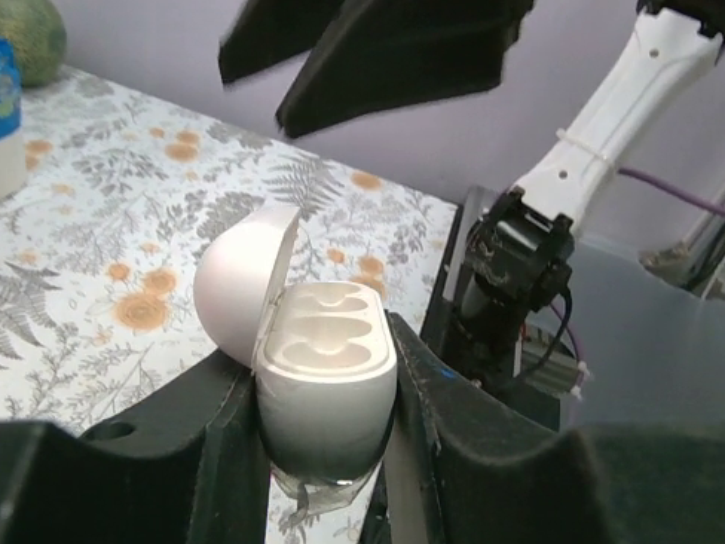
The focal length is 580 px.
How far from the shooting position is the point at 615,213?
0.787m

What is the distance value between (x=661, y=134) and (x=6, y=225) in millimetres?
736

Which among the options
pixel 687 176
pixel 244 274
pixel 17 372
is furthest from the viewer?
pixel 687 176

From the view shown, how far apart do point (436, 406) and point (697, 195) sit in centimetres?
78.4

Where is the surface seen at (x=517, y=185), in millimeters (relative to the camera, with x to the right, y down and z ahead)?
(130, -73, 494)

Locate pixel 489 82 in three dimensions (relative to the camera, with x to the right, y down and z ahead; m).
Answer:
(0.045, -0.068, 0.209)

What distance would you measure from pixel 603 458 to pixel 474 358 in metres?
0.527

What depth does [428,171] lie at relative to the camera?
0.820m

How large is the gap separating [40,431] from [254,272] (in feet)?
0.207

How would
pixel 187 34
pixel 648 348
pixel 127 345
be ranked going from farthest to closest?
pixel 187 34
pixel 648 348
pixel 127 345

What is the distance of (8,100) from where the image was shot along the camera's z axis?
0.517 metres

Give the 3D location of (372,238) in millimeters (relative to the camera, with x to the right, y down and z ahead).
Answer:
(11, -39, 669)

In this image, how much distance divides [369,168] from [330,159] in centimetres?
5.7

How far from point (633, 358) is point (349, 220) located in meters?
0.340

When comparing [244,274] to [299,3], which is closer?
[244,274]

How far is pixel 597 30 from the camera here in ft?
2.191

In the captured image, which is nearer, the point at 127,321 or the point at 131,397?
the point at 131,397

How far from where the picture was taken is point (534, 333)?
60.4 centimetres

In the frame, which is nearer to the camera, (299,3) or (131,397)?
(299,3)

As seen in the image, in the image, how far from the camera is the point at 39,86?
0.746m

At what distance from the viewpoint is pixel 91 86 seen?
0.784 metres

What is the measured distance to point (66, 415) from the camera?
15.97 inches

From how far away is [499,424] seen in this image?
80 mm
